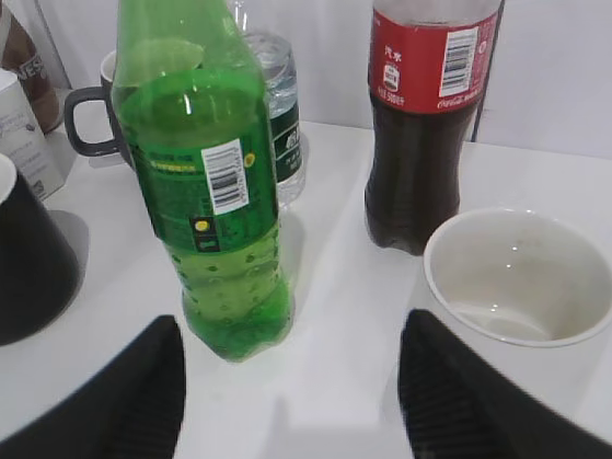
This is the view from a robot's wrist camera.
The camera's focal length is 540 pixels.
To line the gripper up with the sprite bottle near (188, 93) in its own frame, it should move 1.4 inches to the left and 1.7 inches up.
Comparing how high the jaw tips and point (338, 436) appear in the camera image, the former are higher.
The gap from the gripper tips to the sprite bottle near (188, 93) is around 4.4 inches.
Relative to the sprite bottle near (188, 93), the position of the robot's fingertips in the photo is lower.
